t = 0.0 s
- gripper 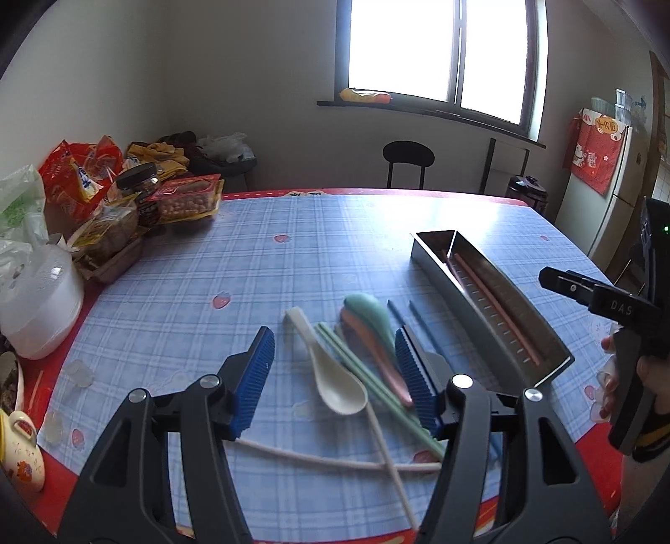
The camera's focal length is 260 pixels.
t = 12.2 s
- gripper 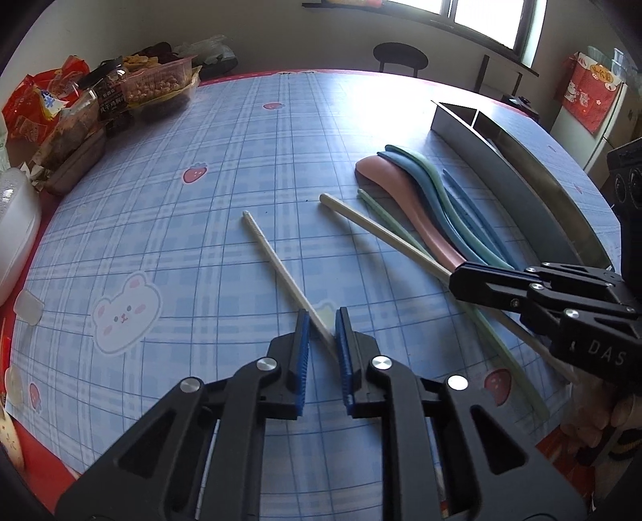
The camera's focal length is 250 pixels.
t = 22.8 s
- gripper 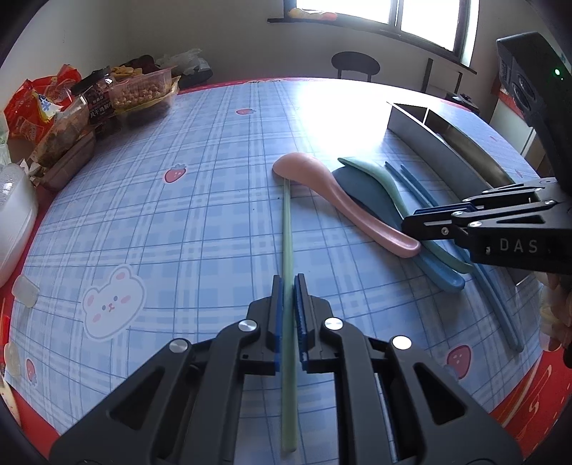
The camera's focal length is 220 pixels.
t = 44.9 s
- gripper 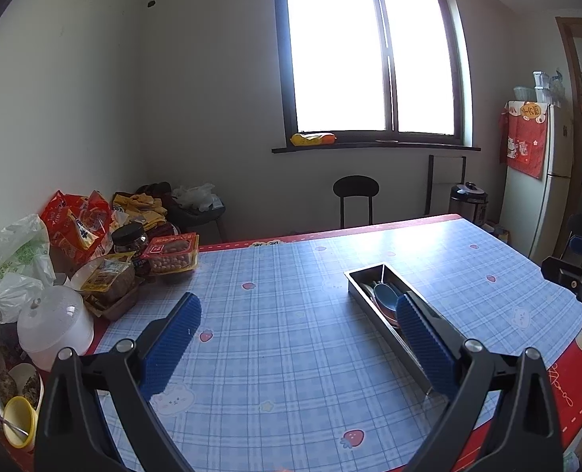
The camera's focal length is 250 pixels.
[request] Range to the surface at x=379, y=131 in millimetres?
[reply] 1429
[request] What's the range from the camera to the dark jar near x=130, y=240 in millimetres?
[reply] 502
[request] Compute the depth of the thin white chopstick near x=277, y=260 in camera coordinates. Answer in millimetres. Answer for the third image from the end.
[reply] 150
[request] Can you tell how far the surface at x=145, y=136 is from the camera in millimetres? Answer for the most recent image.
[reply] 1167
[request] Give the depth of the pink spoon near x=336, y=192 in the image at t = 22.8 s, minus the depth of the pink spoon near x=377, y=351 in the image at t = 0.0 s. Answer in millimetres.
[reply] -83
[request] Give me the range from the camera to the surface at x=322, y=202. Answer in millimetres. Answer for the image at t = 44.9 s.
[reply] 1443
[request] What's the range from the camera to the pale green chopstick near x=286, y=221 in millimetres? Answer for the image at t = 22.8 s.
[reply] 159
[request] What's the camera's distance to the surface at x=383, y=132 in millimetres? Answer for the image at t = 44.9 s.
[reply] 1428
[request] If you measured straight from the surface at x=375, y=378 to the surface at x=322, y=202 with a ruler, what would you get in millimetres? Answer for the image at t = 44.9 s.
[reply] 1226
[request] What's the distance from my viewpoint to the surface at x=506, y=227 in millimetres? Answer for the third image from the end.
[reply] 180
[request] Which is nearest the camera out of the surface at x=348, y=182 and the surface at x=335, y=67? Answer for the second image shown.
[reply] surface at x=348, y=182
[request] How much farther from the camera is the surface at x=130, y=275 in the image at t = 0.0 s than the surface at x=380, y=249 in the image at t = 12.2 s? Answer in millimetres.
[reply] 175
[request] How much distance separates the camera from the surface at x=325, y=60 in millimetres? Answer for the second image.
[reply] 895
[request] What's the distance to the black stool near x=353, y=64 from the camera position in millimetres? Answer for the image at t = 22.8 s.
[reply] 826
